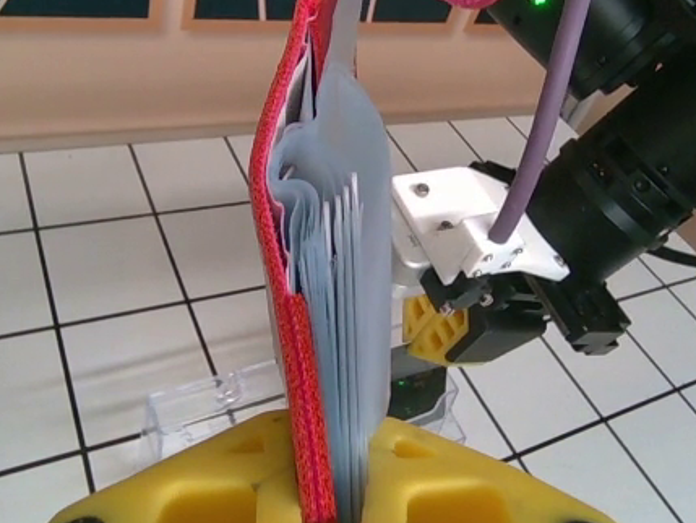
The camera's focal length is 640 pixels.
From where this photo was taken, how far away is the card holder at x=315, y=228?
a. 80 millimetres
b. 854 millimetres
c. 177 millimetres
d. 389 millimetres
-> a. 80 millimetres
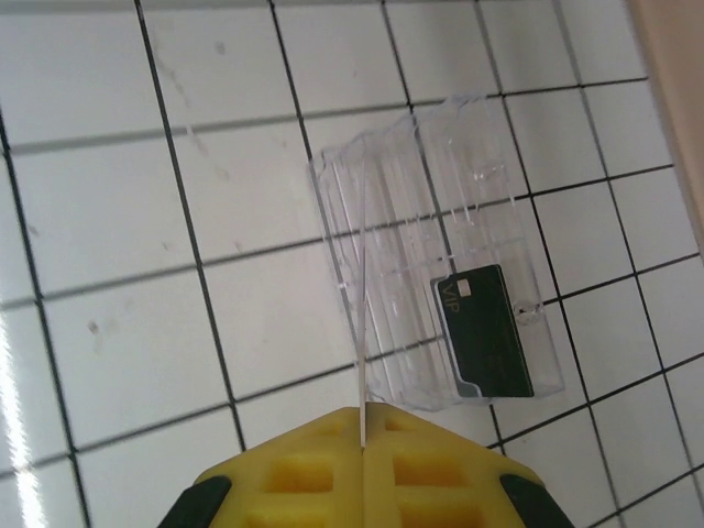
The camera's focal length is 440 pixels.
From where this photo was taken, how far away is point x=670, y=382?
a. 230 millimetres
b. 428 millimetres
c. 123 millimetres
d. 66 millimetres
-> b. 428 millimetres
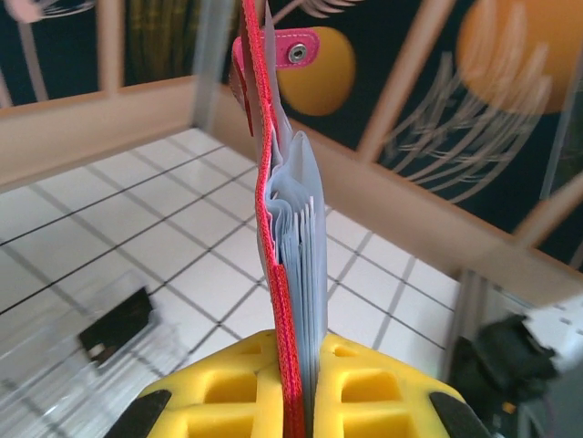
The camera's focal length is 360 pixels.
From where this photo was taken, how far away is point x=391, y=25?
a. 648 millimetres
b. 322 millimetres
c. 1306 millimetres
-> a. 648 millimetres
